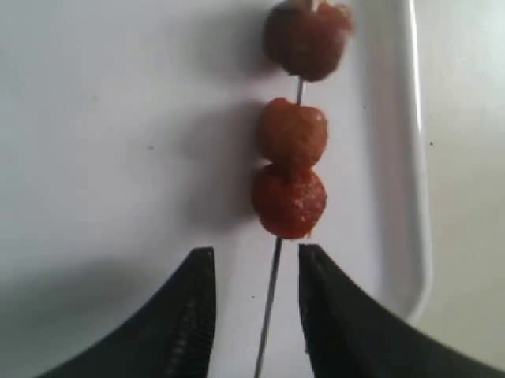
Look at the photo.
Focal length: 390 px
- shift to point the jaws at the skewer @ 271,296 (centimetres): right 0.6; down 2.9
- TCP aim correction toward the dates @ 291,133 (centimetres): right 1.1; up 4.1
- the dates @ 291,133 distance along gripper axis (centimetres): 1.6
